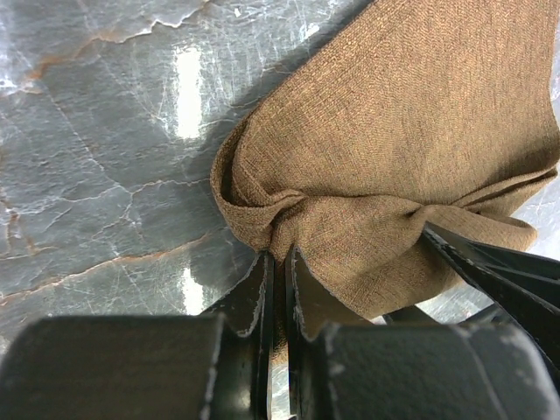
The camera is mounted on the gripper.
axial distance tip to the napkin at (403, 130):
0.05 meters
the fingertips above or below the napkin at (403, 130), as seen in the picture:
below
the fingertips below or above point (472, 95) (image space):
below
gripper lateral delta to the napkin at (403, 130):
0.06 meters right
